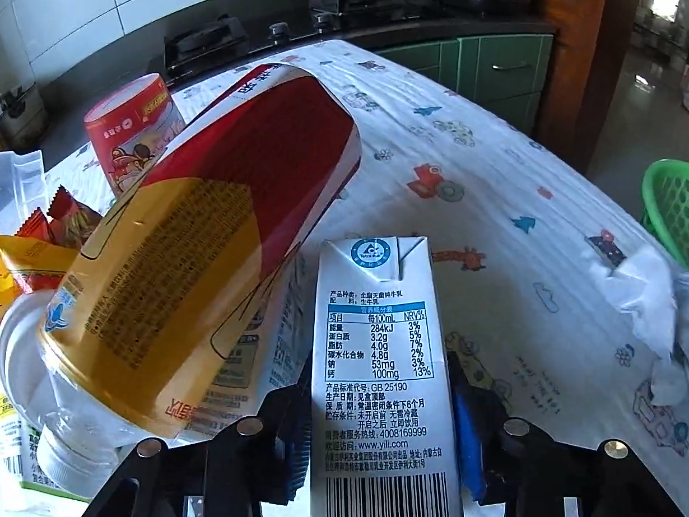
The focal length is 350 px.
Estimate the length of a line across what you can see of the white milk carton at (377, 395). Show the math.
Physical size ≈ 3.9 cm
Endpoints: (312, 399), (449, 392)
Size in pixels = √((449 − 312)² + (399 − 392)²) = 137 px
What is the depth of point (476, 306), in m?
0.183
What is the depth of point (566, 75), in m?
0.860
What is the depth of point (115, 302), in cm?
7.2
